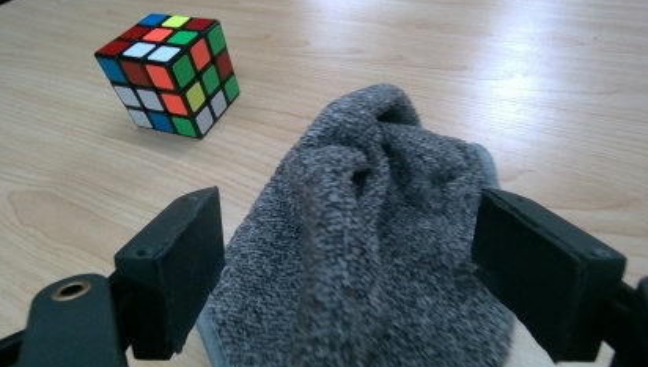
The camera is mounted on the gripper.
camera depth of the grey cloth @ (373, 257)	110 mm
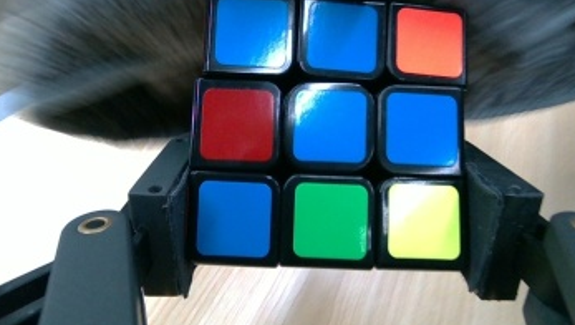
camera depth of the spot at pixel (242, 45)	81 mm
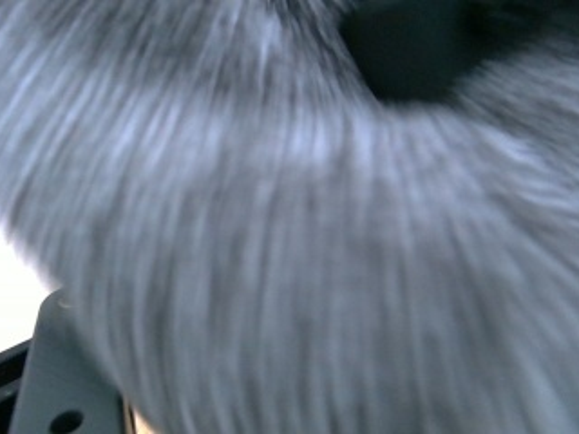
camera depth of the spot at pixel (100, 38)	64 mm
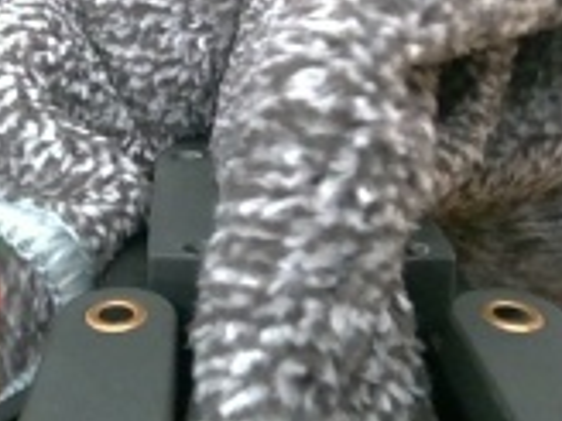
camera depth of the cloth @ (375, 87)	74 mm
